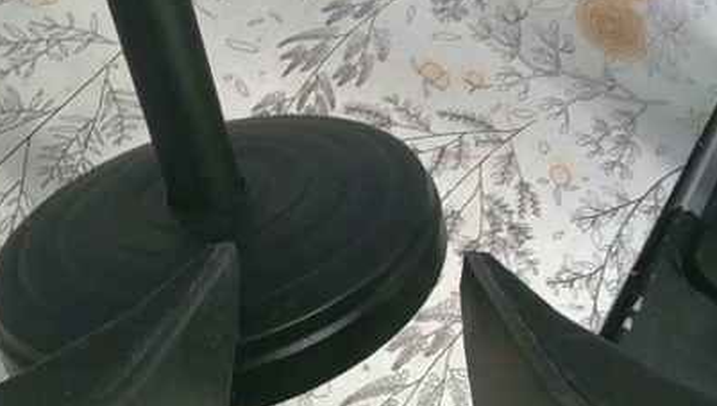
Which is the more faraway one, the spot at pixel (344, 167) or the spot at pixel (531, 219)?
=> the spot at pixel (531, 219)
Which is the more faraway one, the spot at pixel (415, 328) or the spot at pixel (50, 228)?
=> the spot at pixel (415, 328)
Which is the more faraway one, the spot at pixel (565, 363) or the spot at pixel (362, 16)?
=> the spot at pixel (362, 16)
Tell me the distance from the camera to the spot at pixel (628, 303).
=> 0.307 m
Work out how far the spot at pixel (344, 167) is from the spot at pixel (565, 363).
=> 0.109 m
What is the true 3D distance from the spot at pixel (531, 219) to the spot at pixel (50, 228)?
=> 0.189 m
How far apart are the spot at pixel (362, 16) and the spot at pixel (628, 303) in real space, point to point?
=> 0.160 m
